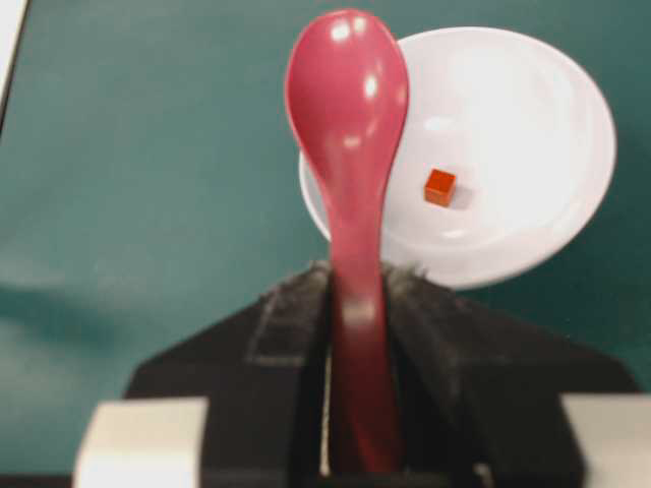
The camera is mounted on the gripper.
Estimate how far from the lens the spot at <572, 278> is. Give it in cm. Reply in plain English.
33.6 cm from the camera.
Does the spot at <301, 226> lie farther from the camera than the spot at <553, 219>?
yes
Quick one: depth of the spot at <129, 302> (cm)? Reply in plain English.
Looks like 38.7 cm.
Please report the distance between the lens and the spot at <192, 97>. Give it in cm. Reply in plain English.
Approximately 44.8 cm.
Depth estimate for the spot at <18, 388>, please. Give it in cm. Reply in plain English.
Estimated at 37.7 cm.
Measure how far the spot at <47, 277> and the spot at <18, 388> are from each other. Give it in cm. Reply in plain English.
About 7.0 cm apart.
